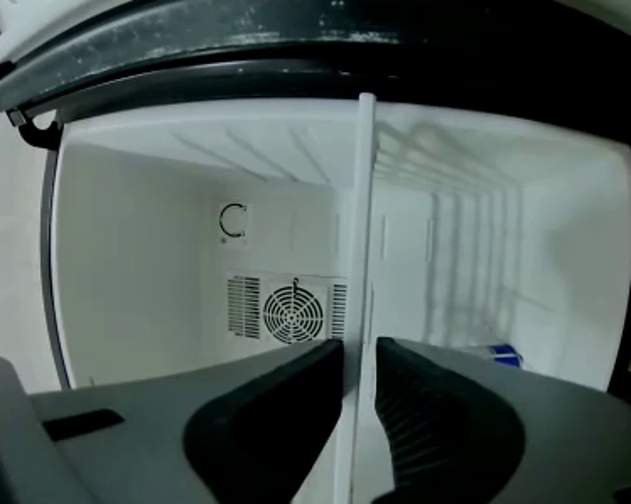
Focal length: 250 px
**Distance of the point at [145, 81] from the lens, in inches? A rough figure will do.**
4 inches

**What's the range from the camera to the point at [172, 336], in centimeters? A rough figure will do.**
31 centimeters

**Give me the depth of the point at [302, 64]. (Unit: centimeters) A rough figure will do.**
8 centimeters

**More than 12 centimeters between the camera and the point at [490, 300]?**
yes

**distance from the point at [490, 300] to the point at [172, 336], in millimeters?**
389 millimeters

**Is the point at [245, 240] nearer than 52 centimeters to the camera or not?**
yes

